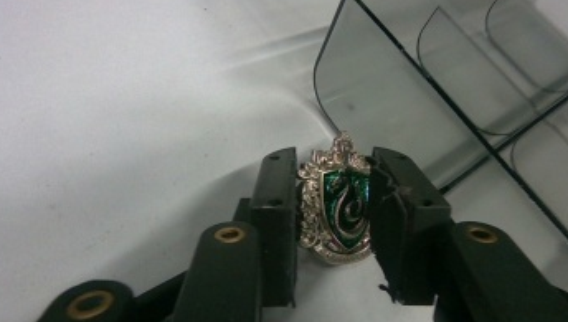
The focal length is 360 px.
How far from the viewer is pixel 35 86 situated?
11.1 cm

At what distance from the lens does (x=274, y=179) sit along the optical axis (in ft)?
0.265

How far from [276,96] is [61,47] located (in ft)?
0.237

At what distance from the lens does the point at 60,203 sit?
0.318 ft

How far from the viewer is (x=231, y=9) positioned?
0.149 meters

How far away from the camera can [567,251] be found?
0.131m

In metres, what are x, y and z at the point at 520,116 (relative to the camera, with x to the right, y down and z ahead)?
(0.111, -0.021, 0.162)

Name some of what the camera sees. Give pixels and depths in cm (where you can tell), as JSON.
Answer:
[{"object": "white table", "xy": [75, 93], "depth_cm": 11.4}, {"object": "small silver badge", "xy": [336, 200], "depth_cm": 9.1}, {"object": "clear plastic box", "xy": [479, 85]}]

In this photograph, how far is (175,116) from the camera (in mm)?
118

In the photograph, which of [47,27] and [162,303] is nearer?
[162,303]

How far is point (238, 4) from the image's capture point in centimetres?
15.2

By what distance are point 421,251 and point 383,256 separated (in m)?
0.012

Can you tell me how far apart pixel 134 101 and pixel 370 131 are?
0.081 meters

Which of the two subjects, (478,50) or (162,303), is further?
(478,50)

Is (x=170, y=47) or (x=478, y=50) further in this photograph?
(x=478, y=50)

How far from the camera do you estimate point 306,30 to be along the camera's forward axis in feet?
0.508

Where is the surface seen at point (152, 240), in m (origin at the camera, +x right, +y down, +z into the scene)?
(-0.035, 0.021, 0.098)

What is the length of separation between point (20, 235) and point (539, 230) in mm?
170
